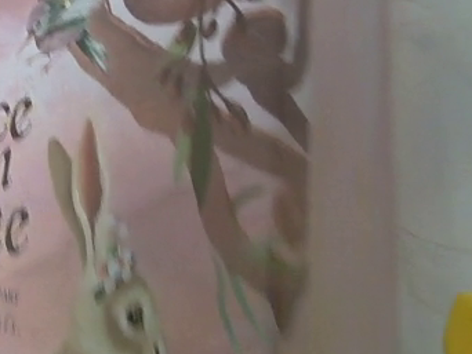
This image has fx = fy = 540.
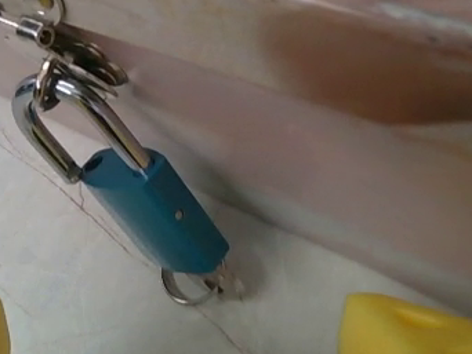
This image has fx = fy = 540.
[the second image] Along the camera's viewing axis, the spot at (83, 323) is 5 in out.
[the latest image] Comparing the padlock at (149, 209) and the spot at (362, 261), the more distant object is the spot at (362, 261).
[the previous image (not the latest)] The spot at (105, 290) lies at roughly 4 in from the camera.
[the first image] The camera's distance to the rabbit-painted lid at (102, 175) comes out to 4 in.
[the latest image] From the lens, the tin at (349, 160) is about 3 in away.
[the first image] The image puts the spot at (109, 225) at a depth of 4 in.
